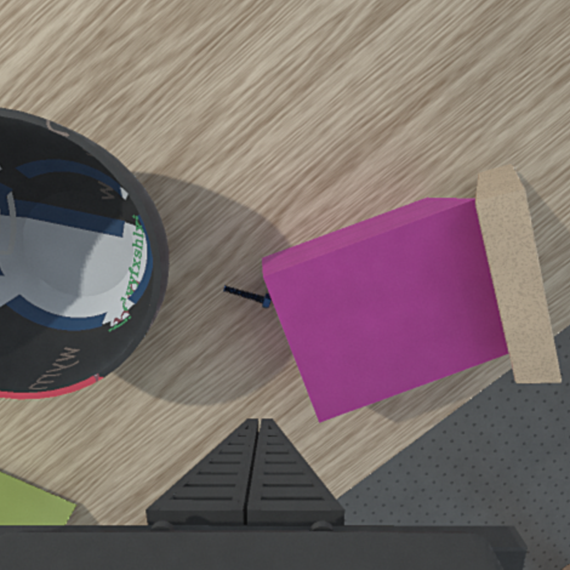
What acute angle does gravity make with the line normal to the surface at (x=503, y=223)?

32 degrees

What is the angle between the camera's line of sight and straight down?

14 degrees

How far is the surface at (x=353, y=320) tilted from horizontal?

0 degrees

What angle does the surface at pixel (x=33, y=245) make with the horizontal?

0 degrees

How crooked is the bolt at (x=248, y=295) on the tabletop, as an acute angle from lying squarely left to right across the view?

18 degrees

